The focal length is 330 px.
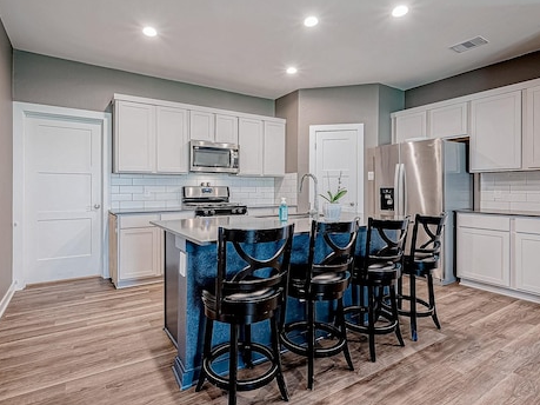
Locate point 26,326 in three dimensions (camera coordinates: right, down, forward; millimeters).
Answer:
(-2111, 1069, 2833)

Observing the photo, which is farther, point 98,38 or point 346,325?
point 98,38

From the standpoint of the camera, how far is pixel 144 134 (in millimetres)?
4246

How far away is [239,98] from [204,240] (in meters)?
4.14

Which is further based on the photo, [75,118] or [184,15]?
[75,118]

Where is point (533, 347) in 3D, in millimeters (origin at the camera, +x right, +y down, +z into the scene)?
(1984, 1090, 2659)

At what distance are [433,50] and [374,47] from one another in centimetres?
70

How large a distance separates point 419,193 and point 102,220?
4.15m

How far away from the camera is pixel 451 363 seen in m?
2.40

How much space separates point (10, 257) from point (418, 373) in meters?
4.01

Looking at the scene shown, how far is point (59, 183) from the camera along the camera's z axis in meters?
4.08

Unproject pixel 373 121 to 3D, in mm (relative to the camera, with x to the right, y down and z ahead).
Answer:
(1552, -1227, 5052)

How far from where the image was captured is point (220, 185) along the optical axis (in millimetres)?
5208

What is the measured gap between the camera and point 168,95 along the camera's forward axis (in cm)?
476

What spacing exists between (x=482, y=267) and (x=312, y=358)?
9.95ft

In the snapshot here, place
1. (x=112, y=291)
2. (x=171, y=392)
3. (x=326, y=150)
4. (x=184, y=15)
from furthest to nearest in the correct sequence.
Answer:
1. (x=326, y=150)
2. (x=112, y=291)
3. (x=184, y=15)
4. (x=171, y=392)

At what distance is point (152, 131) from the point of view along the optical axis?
14.1 feet

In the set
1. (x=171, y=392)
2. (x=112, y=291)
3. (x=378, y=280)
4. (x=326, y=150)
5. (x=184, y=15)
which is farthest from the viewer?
(x=326, y=150)

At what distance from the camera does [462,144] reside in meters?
4.36

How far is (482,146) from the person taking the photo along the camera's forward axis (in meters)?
4.20

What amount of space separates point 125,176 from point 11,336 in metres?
2.30

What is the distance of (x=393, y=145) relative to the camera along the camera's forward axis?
4647 mm
